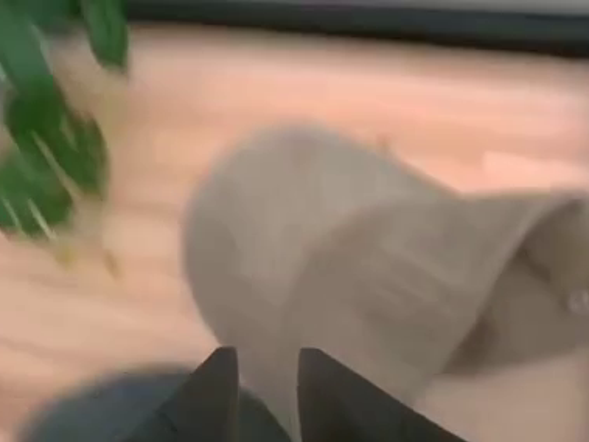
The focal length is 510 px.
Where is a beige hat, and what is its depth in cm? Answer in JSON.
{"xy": [383, 266], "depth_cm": 20.1}
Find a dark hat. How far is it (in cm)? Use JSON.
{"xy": [87, 428], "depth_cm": 24.4}
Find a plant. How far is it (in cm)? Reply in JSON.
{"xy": [10, 108], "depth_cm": 26.1}
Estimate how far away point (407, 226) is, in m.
0.202
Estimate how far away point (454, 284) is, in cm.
18.6
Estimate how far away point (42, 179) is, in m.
0.266
